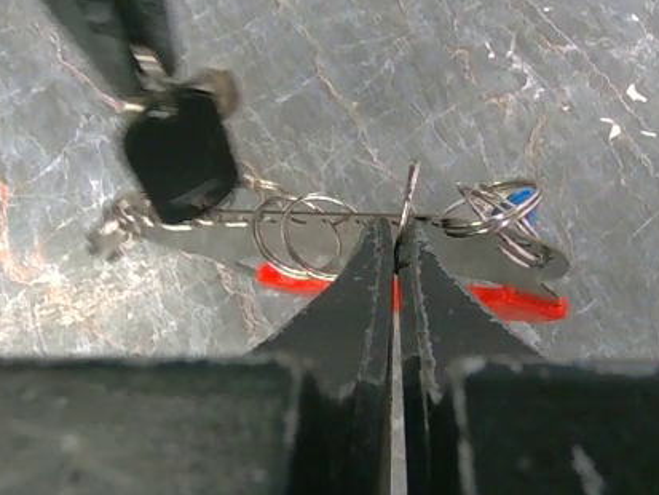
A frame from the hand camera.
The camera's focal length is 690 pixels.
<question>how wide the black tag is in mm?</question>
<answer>Around 19 mm</answer>
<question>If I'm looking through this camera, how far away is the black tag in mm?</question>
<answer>Around 136 mm</answer>
